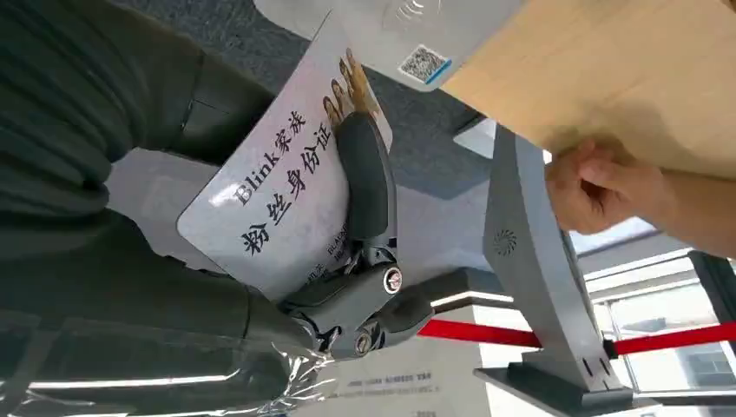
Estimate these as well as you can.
I'd like the distance from the camera to the spot at pixel column 437, row 128. Answer in centimeters. Just the number.
=> 152.1
quick check: the spot at pixel column 683, row 174 or the spot at pixel column 610, row 283 closer to cam?
=> spot at pixel column 683, row 174
What's the 3D distance the spot at pixel column 683, row 174 to the spot at pixel column 409, row 63 (centimeters)? Just the number.
=> 38.3
Can you tell how far the spot at pixel column 409, row 63 is from the camera (centimeters)? Just the number.
=> 22.3
Of the two, the spot at pixel column 450, row 134 and the spot at pixel column 596, row 373, which one is farther back?
=> spot at pixel column 450, row 134
What's the 3D distance the spot at pixel column 437, row 128 to the spot at pixel column 610, row 283 (centimeters)? Just the number.
=> 278.0
